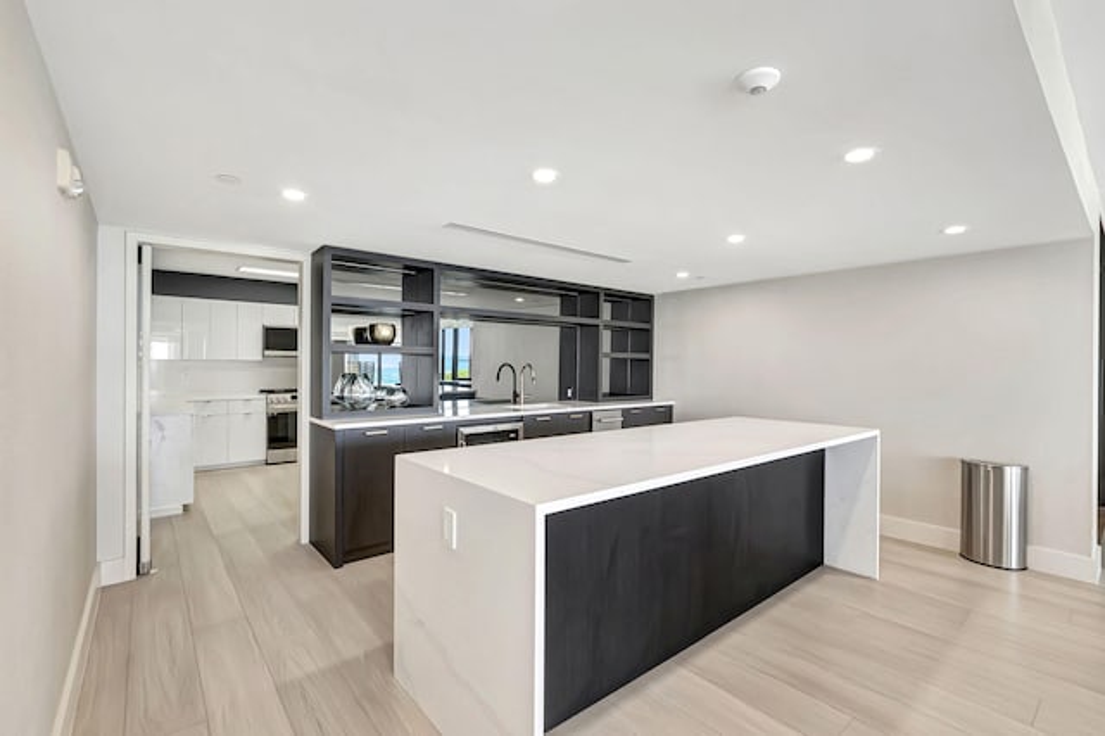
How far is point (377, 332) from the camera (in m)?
4.230
